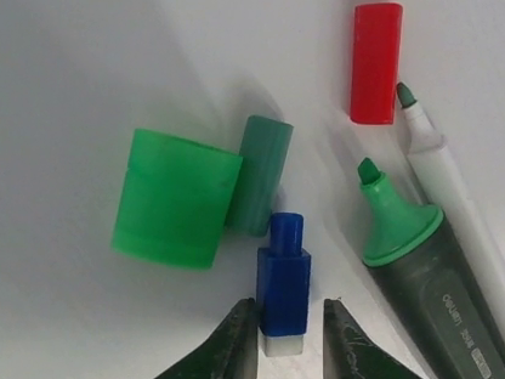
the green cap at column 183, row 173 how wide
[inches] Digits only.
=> 1.0
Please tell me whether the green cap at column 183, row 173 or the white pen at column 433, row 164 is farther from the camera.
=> white pen
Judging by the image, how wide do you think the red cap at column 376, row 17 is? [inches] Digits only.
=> 0.5
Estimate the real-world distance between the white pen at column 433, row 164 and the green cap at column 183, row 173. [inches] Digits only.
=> 2.8
